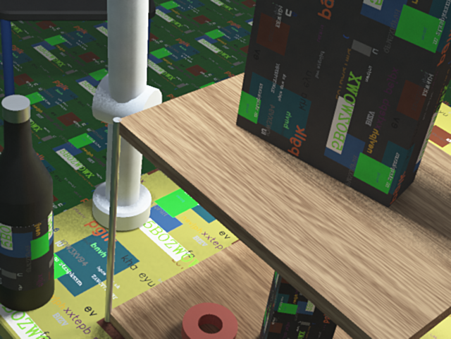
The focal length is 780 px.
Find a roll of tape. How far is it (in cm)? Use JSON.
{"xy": [209, 317], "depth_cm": 100.5}
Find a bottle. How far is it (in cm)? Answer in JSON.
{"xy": [24, 215], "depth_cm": 90.8}
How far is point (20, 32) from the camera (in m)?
2.875
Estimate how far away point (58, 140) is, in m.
2.406
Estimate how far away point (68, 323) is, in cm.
100.6
